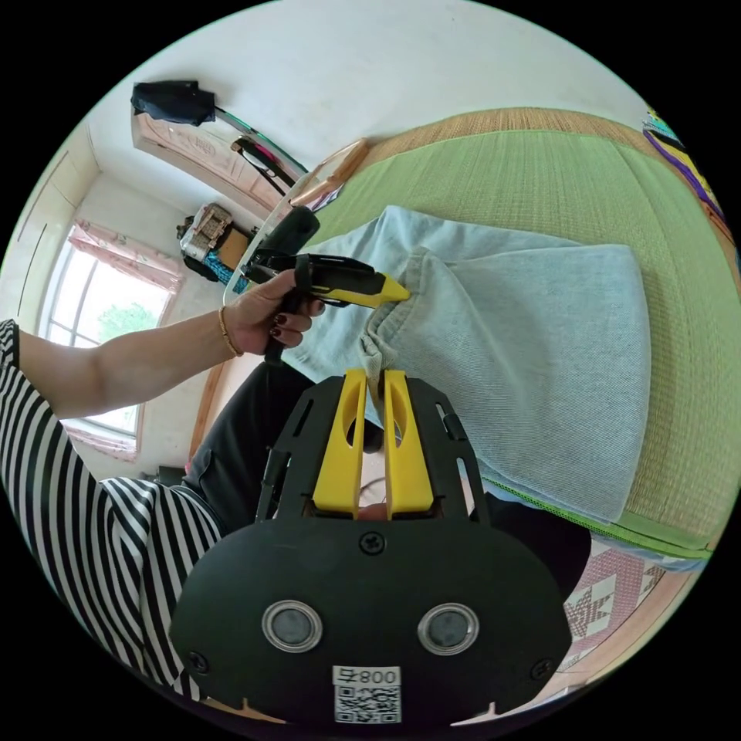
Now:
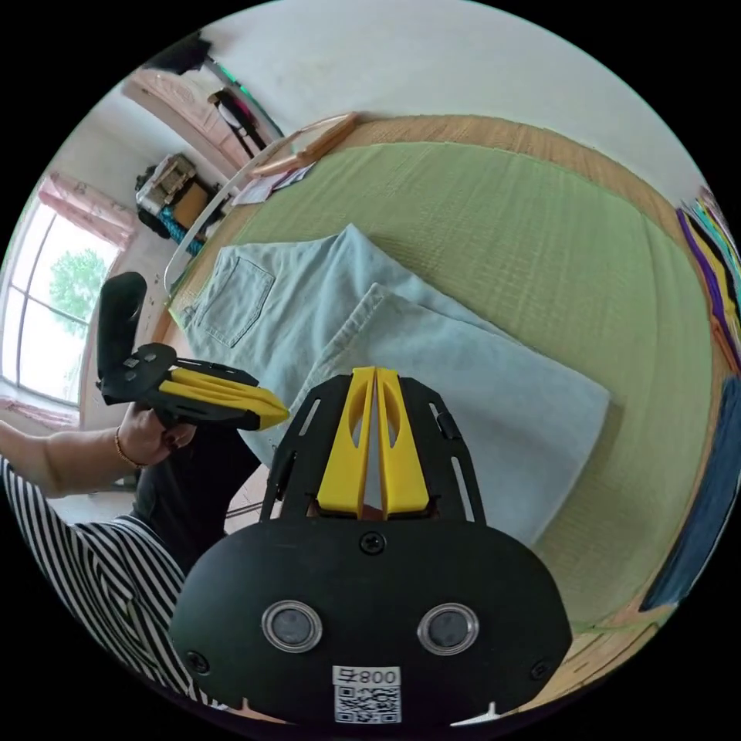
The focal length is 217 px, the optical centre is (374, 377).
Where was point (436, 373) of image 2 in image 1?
[482, 270]
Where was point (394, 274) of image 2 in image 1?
[430, 223]
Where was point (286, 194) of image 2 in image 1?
[326, 210]
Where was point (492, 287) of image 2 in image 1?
[509, 215]
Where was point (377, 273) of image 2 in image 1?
[416, 226]
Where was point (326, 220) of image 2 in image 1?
[367, 215]
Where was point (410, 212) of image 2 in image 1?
[432, 191]
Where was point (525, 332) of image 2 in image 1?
[544, 233]
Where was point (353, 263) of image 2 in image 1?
[396, 227]
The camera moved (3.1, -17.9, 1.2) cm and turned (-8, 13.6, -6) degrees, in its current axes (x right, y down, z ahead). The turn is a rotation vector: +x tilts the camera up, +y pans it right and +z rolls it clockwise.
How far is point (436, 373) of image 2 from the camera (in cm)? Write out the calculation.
Same point in image 1: (482, 270)
Lens distortion: too large to triangulate
Estimated depth ≈ 27.4 cm
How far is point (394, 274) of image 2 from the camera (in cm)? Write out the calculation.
Same point in image 1: (430, 223)
Lens distortion: too large to triangulate
Estimated depth ≈ 31.9 cm
